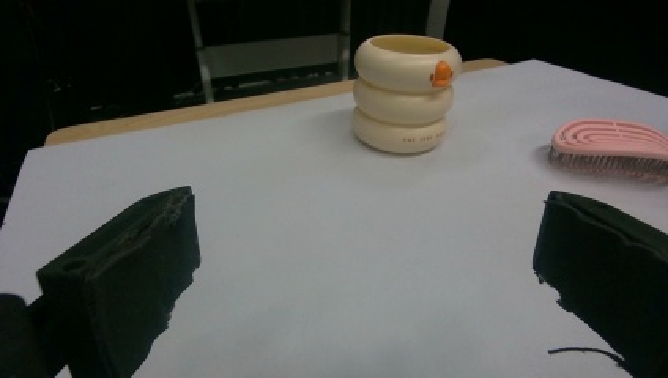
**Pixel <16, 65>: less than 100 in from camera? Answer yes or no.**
Yes

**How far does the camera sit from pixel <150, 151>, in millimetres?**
Pixel <150, 151> sits about 349 mm away.

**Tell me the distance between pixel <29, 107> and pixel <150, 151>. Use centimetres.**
About 111 cm.

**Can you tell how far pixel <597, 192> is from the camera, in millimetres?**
It's roughly 309 mm from the lens.

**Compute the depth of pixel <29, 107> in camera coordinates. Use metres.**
1.09 m or so.

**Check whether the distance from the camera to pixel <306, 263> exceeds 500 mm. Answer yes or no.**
No

